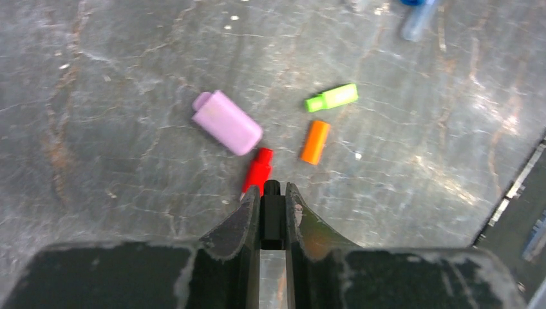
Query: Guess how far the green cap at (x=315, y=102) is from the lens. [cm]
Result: about 18.9 cm
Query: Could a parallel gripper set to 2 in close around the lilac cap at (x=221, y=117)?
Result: yes
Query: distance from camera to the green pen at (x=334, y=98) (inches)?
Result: about 7.5 in
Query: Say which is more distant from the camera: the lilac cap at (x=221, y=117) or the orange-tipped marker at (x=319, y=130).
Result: the orange-tipped marker
